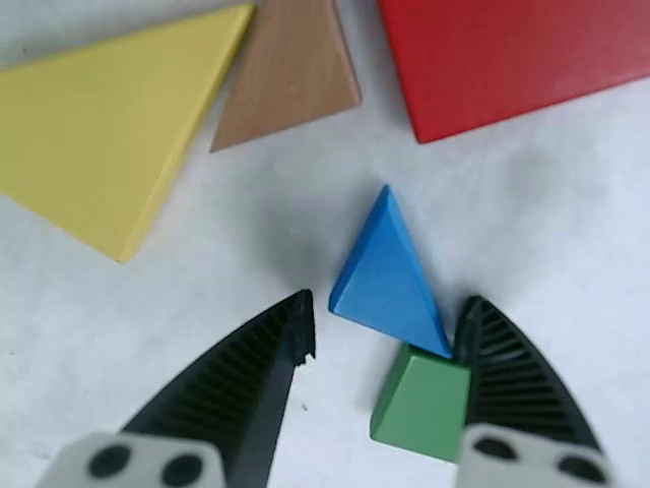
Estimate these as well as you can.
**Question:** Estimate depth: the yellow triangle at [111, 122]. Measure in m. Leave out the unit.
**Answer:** 0.107

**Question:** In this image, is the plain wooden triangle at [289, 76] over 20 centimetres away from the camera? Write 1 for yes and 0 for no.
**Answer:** 0

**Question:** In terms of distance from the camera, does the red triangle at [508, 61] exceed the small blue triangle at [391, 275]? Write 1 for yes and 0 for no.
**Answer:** 0

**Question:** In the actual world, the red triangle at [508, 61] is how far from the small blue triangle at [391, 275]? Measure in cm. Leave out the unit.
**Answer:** 5.6

